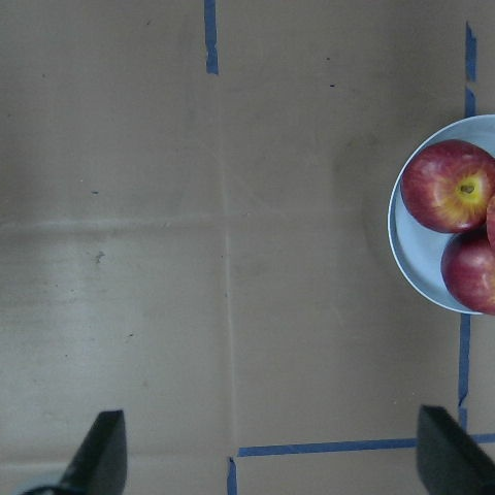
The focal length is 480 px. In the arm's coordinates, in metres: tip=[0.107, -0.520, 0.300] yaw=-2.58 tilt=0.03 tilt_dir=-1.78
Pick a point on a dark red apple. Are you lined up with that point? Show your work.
Dark red apple: pixel (452, 177)
Where the gripper would land: (240, 283)
Offset right in the picture ~ 0.168 m
Offset up in the picture ~ 0.092 m
Picture right, in the arm's axes = (cos(yaw), sin(yaw)) = (cos(-2.58), sin(-2.58)) = (-0.846, -0.533)
Picture up, in the arm's axes = (-sin(yaw), cos(yaw)) = (0.533, -0.846)
Move = offset right * picture right + offset up * picture up = 0.168 * (-0.846, -0.533) + 0.092 * (0.533, -0.846) = (-0.093, -0.167) m
Target = tip + move = (0.107, -0.520) + (-0.093, -0.167) = (0.014, -0.687) m
Distance to move = sqrt((-0.093)**2 + (-0.167)**2) = 0.191 m
Lined up (within 0.02 m)? 0.191 >= 0.02, so no
